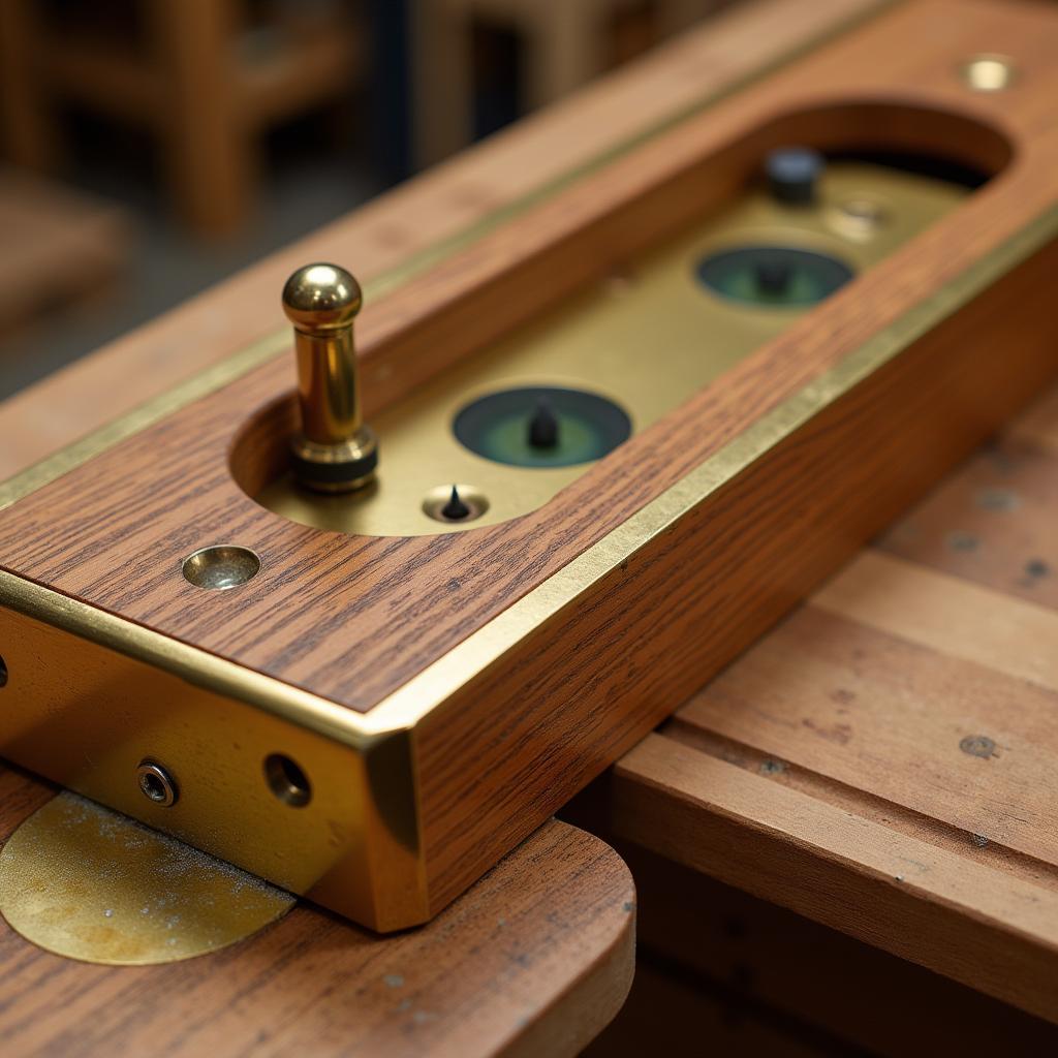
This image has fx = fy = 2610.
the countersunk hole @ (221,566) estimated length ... 0.5 inches
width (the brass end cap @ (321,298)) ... 0.5 inches
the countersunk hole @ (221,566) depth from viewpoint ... 16.5 inches
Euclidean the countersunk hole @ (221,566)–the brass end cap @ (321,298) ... 1.8 inches
